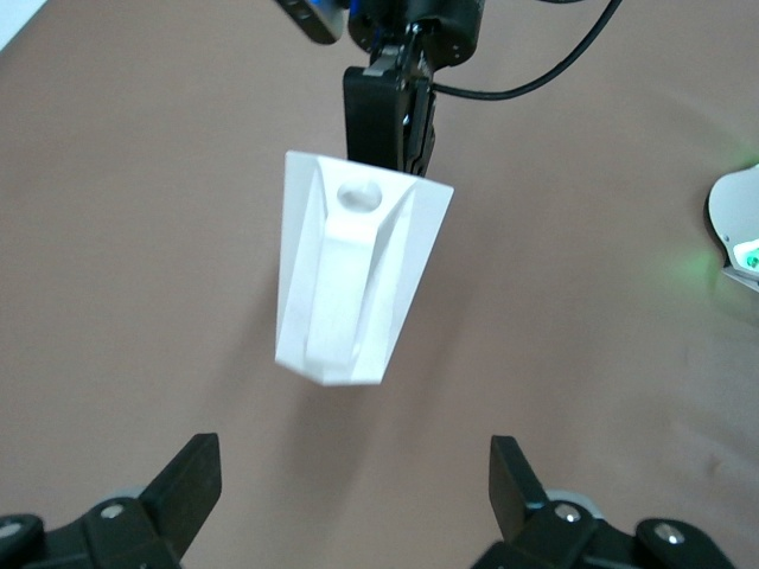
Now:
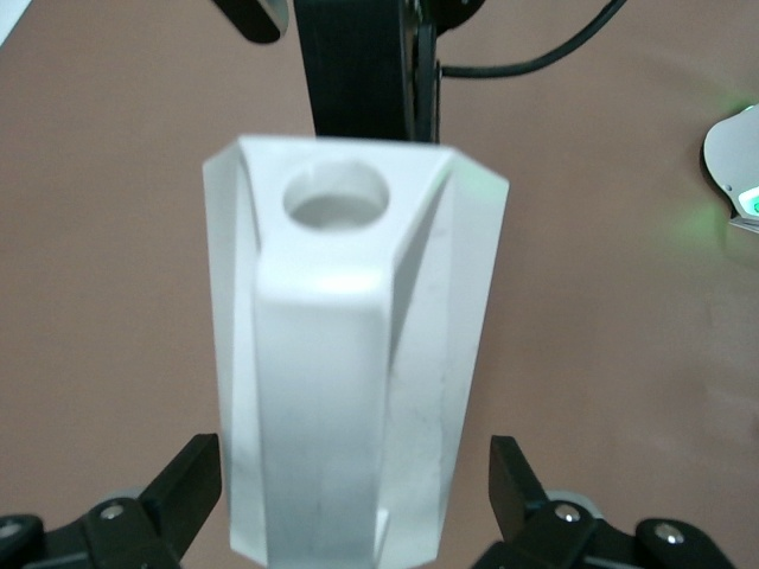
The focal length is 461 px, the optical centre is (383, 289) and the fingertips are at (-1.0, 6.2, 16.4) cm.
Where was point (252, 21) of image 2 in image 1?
[315, 30]
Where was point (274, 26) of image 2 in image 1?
[331, 36]
